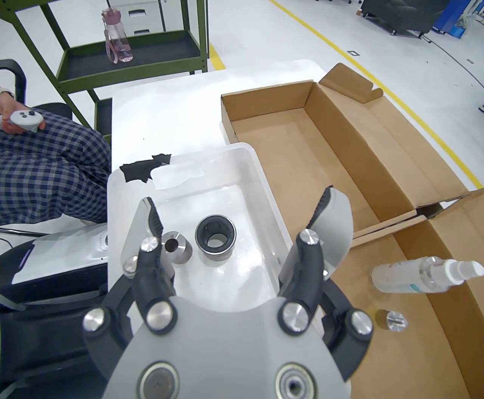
| the bottle at (116, 40) range from camera (centimetres) | 77 |
| the black cylindrical bearing at (214, 225) - width (centimetres) | 5 |
